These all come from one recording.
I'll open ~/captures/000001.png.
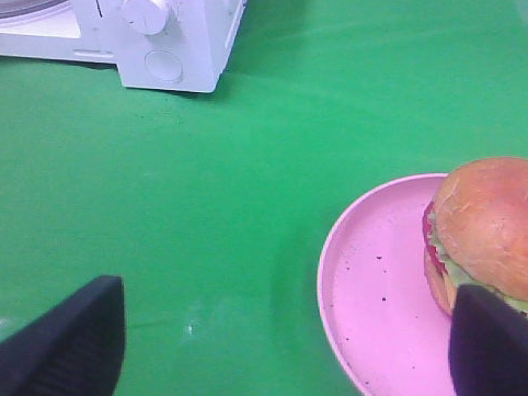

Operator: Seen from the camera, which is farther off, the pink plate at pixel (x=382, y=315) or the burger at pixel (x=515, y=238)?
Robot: The pink plate.
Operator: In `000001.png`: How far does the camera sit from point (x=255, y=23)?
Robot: Roughly 62.0 centimetres.
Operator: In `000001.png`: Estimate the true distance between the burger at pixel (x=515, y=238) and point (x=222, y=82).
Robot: Roughly 33.0 centimetres.
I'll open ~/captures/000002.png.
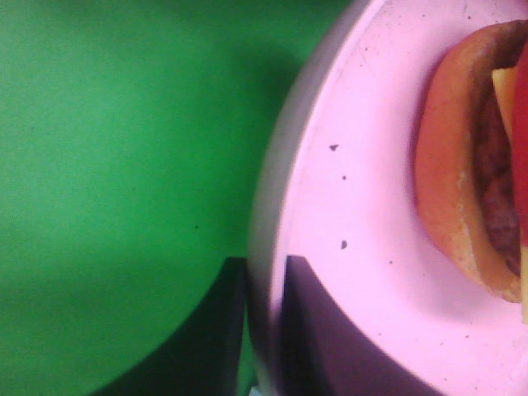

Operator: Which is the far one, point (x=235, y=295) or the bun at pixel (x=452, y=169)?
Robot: The bun at pixel (x=452, y=169).
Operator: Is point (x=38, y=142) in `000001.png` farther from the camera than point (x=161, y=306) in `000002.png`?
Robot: Yes.
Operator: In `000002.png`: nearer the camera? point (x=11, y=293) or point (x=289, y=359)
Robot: Point (x=289, y=359).
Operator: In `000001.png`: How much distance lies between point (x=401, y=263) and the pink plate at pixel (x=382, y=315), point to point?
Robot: Roughly 4.8 centimetres.
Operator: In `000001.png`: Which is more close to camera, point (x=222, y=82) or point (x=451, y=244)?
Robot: Point (x=451, y=244).
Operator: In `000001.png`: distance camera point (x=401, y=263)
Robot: Roughly 42.8 centimetres.
